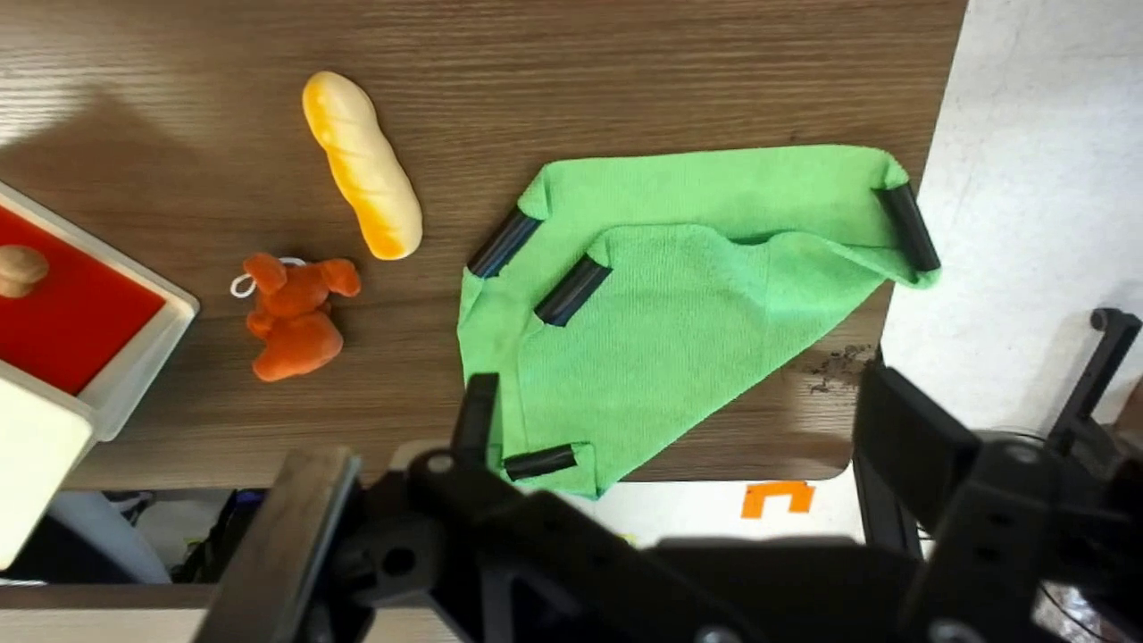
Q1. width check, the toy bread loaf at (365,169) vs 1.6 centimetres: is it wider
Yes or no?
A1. Yes

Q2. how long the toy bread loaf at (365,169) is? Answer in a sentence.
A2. Measured along its longest side, the toy bread loaf at (365,169) is about 9.7 centimetres.

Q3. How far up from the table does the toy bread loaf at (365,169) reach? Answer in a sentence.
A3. The toy bread loaf at (365,169) rises 2.6 centimetres from the table.

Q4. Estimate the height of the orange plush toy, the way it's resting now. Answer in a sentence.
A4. As it sits, the orange plush toy is 4.0 centimetres tall.

